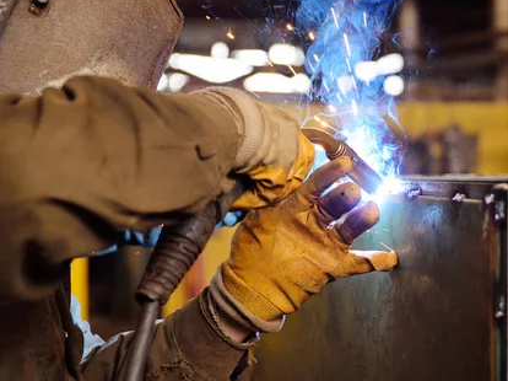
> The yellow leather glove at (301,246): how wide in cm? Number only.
10.6
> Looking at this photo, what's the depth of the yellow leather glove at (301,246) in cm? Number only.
118.7
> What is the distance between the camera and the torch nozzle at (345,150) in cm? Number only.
119.7
